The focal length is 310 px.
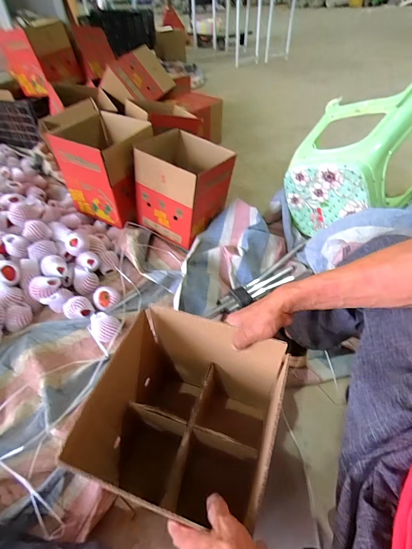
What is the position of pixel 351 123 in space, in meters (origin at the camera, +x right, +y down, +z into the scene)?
(0.523, -0.544, 1.106)

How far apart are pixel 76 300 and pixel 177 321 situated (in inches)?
19.44

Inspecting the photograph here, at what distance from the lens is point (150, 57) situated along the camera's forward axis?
169.3 centimetres

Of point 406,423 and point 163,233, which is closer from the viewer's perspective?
point 406,423

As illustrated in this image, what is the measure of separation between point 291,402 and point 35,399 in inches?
24.50

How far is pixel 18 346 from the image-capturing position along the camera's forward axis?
859mm

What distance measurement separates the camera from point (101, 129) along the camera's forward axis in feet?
3.80

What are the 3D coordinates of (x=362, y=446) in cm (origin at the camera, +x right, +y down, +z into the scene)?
(19.4, 21.3, 38.1)

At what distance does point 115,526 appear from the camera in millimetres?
561

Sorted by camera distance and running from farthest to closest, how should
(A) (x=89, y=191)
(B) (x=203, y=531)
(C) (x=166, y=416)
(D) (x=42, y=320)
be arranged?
(A) (x=89, y=191)
(D) (x=42, y=320)
(C) (x=166, y=416)
(B) (x=203, y=531)

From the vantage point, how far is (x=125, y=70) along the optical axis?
1.59m

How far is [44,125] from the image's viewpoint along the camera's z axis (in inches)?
56.54

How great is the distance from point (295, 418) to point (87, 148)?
0.96 metres

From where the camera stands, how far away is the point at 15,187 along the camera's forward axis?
1359mm

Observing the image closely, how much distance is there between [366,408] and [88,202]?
111.6cm

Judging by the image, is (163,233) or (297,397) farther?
(163,233)

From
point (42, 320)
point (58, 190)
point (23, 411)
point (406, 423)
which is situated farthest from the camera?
point (58, 190)

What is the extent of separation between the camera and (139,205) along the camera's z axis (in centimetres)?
116.1

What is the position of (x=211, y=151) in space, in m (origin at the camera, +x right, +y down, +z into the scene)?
(0.022, -0.480, 1.197)

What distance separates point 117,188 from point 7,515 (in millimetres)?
894

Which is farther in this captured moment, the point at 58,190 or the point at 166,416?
the point at 58,190

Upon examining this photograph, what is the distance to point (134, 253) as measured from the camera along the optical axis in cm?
103.8

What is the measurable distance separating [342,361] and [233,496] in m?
0.47
